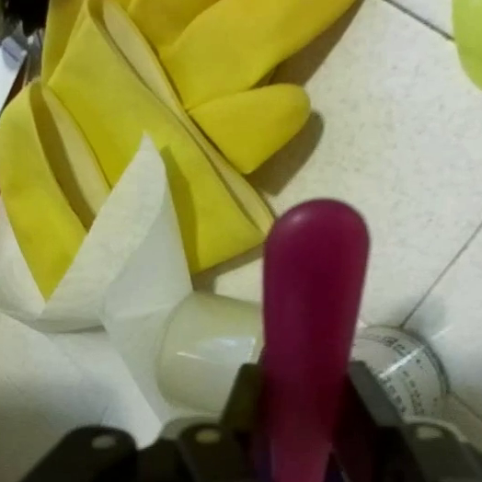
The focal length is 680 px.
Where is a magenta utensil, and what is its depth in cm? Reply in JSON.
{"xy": [319, 242], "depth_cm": 13.1}
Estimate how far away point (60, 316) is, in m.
0.334
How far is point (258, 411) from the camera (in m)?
0.148
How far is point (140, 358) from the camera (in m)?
0.297
